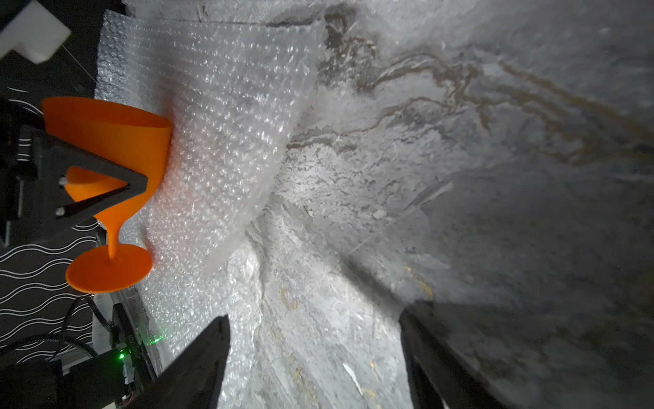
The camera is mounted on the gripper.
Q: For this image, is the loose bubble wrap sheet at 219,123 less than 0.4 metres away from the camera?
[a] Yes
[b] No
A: a
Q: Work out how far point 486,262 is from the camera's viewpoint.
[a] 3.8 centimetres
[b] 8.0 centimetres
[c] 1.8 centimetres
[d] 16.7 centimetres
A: b
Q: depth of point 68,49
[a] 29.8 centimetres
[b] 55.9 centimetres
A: a
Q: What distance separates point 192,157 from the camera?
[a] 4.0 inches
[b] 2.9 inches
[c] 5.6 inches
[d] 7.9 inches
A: d
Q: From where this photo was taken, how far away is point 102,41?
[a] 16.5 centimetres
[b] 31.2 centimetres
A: b
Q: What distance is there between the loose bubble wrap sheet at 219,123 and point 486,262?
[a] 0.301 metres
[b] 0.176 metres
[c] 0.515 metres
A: b
